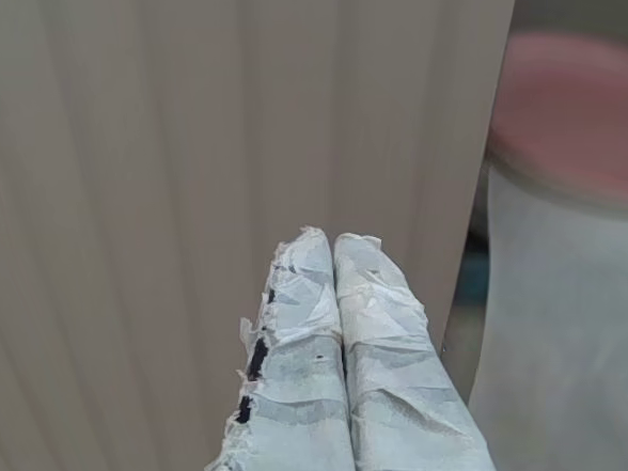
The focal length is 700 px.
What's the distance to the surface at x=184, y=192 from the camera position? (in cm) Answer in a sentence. The surface at x=184, y=192 is at a depth of 36.1 cm.
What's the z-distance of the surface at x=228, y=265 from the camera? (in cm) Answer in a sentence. The camera is separated from the surface at x=228, y=265 by 39.4 cm.
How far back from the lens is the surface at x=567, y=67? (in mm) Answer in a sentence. The distance from the camera to the surface at x=567, y=67 is 555 mm.
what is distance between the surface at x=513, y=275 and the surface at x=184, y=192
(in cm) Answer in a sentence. Taking depth into account, the surface at x=513, y=275 and the surface at x=184, y=192 are 21.4 cm apart.
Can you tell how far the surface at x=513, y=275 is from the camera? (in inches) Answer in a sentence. The surface at x=513, y=275 has a depth from the camera of 17.4 in.
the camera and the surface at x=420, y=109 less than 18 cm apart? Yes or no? no
